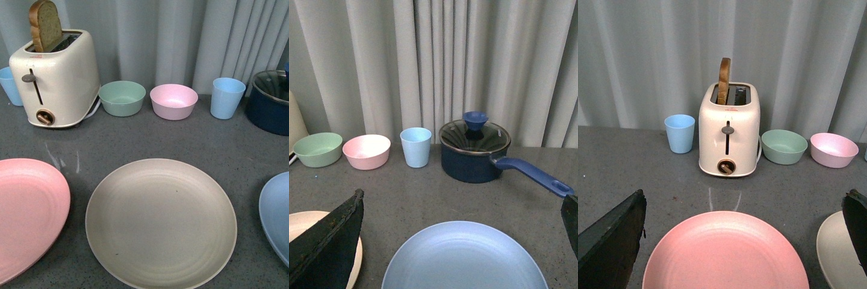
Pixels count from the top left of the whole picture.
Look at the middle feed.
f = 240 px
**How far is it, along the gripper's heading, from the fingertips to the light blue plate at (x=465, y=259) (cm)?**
16.1 centimeters

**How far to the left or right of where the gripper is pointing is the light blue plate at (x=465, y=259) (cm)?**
2.9 centimeters to the right

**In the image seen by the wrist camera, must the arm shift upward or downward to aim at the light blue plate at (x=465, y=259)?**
down

